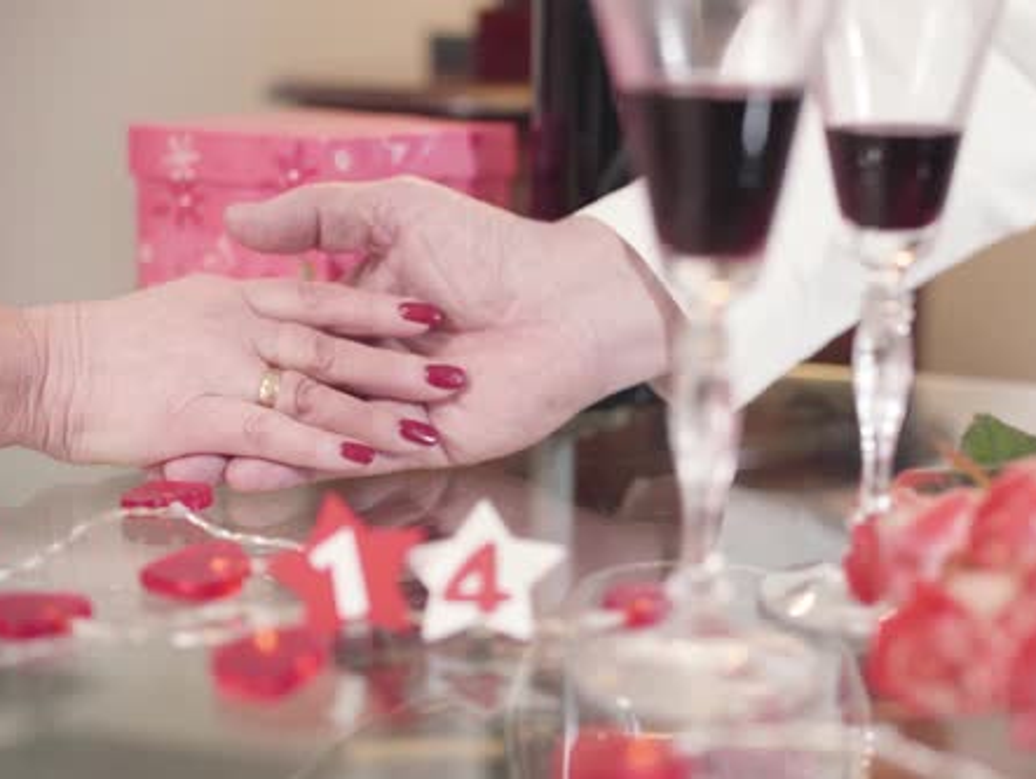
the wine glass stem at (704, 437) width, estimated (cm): 2
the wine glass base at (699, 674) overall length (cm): 7
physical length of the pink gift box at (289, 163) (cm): 18
